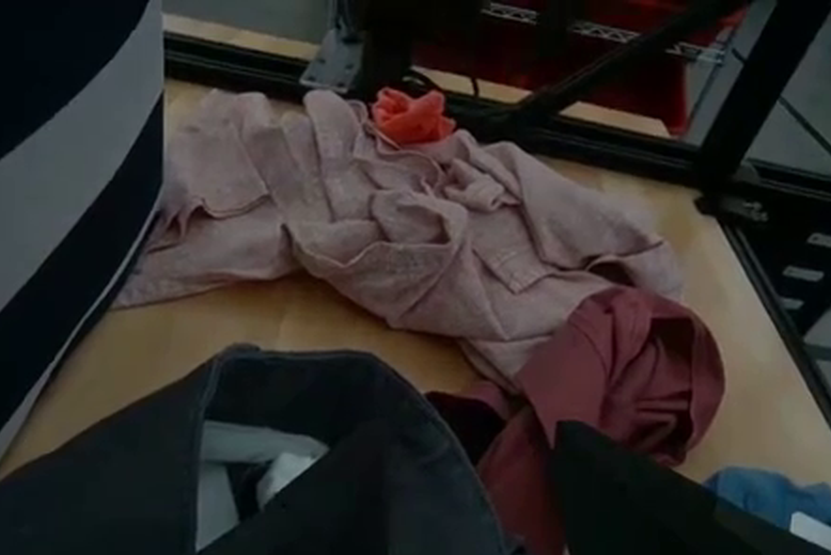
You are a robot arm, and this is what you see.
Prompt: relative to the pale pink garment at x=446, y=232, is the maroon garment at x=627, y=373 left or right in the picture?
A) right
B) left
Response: A

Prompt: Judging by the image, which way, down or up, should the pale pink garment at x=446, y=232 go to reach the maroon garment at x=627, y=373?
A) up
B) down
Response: B

